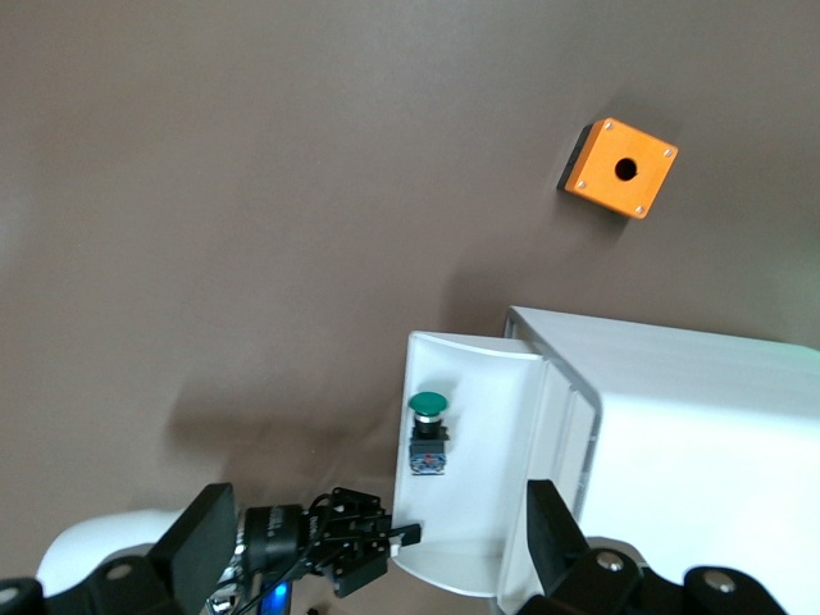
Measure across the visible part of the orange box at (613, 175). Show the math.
True size ≈ 7.5 cm
Opposite edges: (601, 204), (635, 129)
Size in the image = √((635 - 601)² + (204 - 129)²) = 82 px
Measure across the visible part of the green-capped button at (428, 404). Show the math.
True size ≈ 3.6 cm
Opposite edges: (409, 404), (446, 404)
Size in the image = 446 - 409 = 37 px
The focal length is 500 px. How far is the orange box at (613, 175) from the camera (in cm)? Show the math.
Depth = focal length × true size / size in the image = 500 × 7.5 / 82 = 45.7 cm
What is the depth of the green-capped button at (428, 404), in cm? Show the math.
Depth = focal length × true size / size in the image = 500 × 3.6 / 37 = 48.6 cm
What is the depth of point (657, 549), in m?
0.313
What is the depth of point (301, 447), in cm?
61.4
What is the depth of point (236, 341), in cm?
57.8
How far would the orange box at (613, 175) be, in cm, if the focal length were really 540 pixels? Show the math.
Depth = focal length × true size / size in the image = 540 × 7.5 / 82 = 49.4 cm
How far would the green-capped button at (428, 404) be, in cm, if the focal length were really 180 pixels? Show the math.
Depth = focal length × true size / size in the image = 180 × 3.6 / 37 = 17.5 cm
